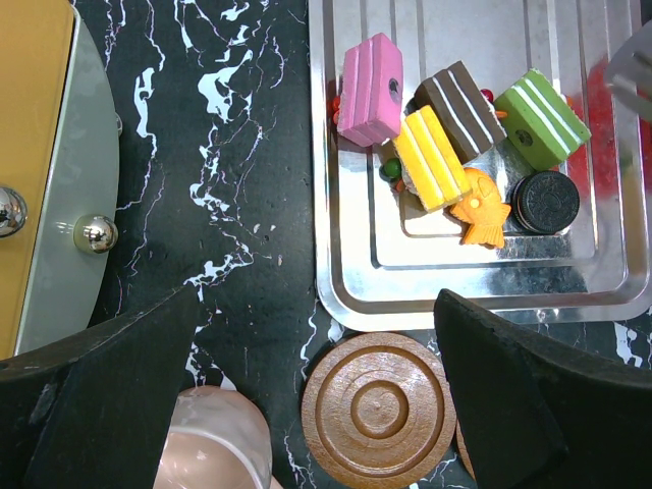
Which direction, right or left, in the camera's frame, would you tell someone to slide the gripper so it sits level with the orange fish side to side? Right.
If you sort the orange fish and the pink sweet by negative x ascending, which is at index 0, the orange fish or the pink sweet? The orange fish.
